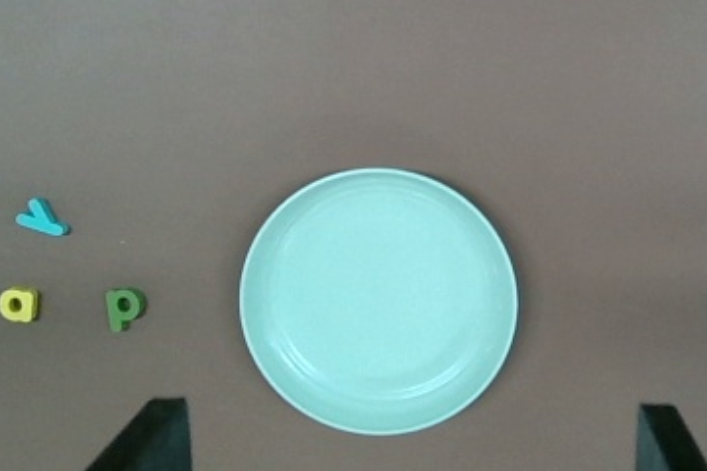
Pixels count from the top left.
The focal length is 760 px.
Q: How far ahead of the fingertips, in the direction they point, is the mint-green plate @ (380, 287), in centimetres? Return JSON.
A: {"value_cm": 39.0}
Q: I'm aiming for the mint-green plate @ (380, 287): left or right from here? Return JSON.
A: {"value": "left"}
